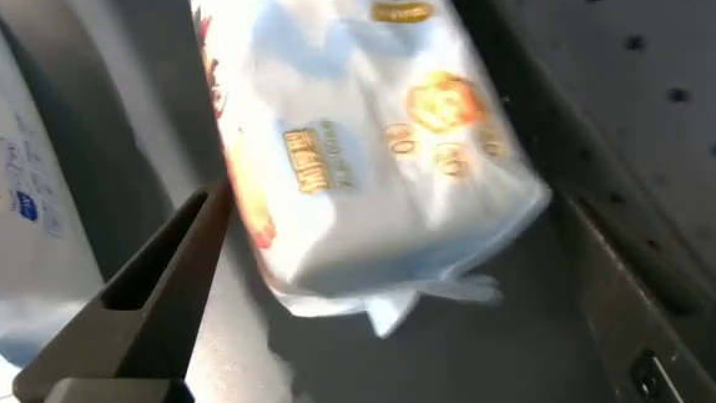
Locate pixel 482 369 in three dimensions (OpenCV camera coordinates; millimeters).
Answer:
(56, 76, 182)

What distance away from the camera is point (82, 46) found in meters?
0.22

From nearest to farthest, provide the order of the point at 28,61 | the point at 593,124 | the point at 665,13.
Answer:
the point at 665,13, the point at 593,124, the point at 28,61

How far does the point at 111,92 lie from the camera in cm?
21.0

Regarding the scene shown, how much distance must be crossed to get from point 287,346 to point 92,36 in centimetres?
19.3

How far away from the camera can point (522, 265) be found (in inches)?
7.69

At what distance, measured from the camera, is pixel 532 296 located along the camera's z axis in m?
0.19

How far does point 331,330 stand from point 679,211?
0.15 meters

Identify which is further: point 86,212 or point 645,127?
point 86,212

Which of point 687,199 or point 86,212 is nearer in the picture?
point 687,199

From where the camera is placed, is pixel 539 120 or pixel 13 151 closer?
pixel 13 151

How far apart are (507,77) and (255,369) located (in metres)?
0.18

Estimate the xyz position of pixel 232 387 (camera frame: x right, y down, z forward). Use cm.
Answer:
(-5.4, 8.0, 17.4)

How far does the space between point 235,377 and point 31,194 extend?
0.10 m

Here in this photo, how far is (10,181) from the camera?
12.1 cm

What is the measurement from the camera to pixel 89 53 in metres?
0.22

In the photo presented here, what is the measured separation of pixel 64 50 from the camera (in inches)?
8.49

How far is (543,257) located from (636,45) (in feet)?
0.32

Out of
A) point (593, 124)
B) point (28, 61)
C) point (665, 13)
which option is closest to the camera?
point (665, 13)

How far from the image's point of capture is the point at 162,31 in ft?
0.72

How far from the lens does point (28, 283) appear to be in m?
0.12

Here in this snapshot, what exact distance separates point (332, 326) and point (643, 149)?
145 mm

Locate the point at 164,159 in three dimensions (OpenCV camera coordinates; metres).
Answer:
(-0.096, -0.021, 0.201)
